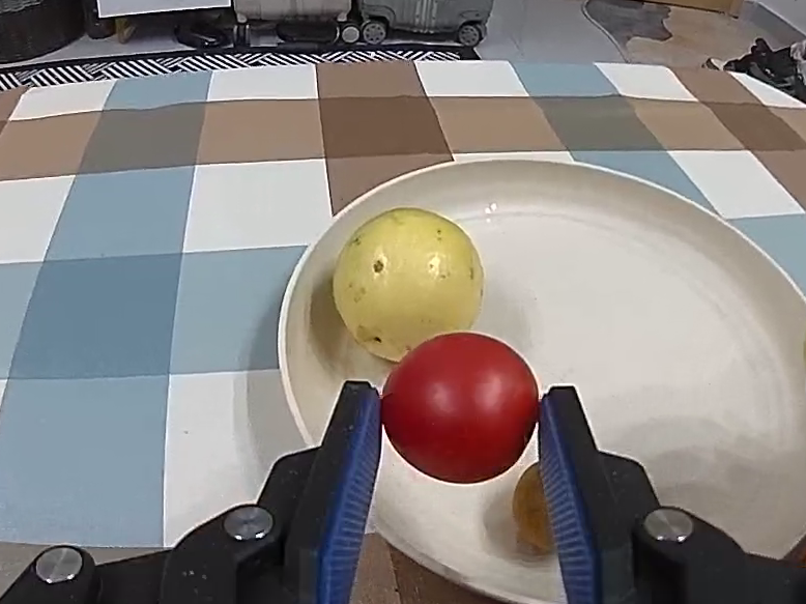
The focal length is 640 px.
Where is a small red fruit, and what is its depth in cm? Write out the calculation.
Location: (461, 403)
Opposite edges: (429, 474), (491, 338)
Size in pixels = √((491 − 429)² + (474 − 338)²) = 149 px
Physical size ≈ 3.0 cm
Distance from the camera = focal length × physical size / size in pixels = 640 × 3.0 / 149 = 12.9 cm
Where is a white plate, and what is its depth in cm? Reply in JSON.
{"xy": [628, 295], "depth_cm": 32.1}
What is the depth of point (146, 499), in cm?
21.1
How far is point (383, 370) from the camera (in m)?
0.272
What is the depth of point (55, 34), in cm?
168.5
